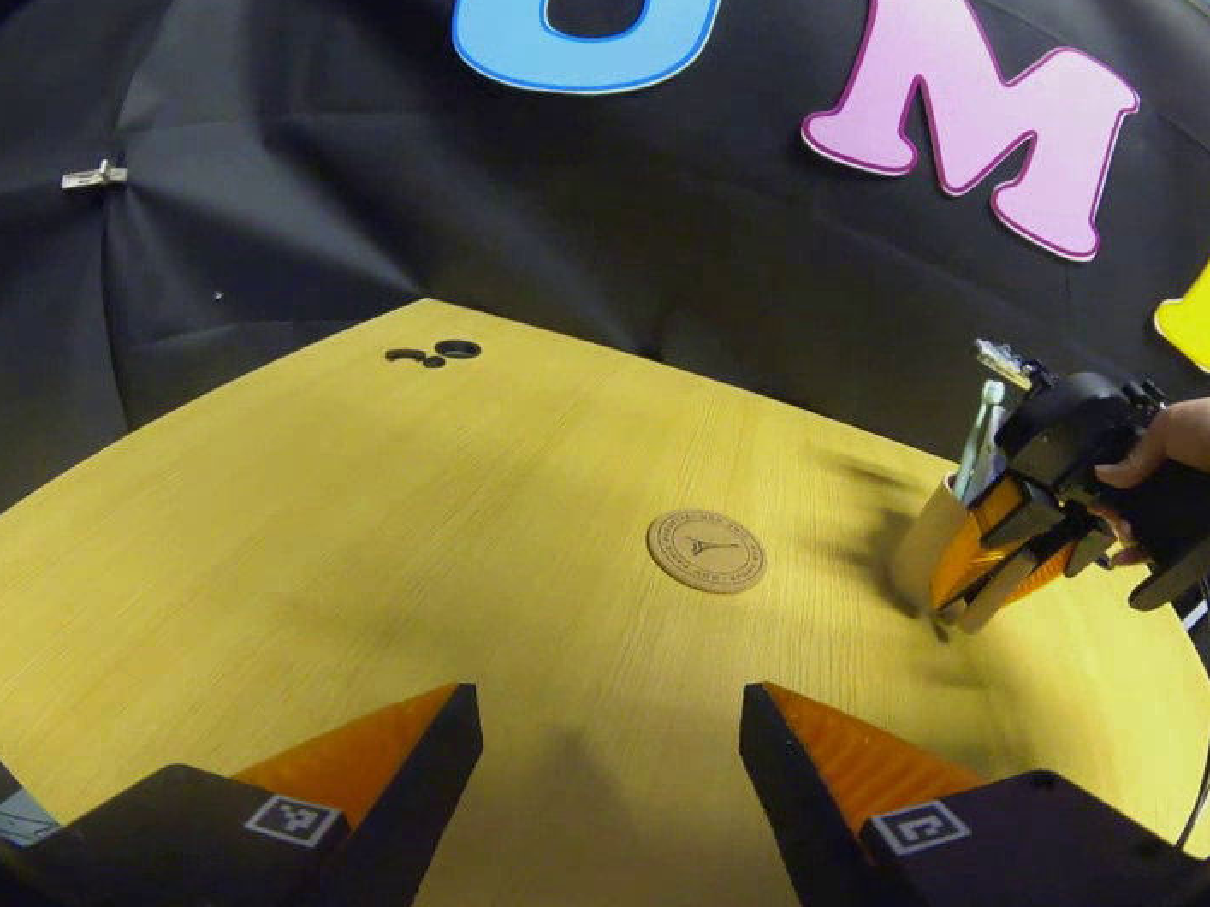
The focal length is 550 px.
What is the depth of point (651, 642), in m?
0.300
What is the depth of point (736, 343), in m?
0.634
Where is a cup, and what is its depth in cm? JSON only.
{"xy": [926, 562], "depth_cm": 35.4}
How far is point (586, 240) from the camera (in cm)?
58.4
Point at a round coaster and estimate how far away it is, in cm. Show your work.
Location: (707, 551)
Edges: (646, 534), (768, 567)
Apparent span = √((768 − 646)² + (567 − 534)²) = 126 px
Real span ≈ 9.4 cm
Depth = focal length × real span / apparent span = 550 × 9.4 / 126 = 41.0 cm
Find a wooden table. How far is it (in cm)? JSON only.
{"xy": [298, 562], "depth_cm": 28.4}
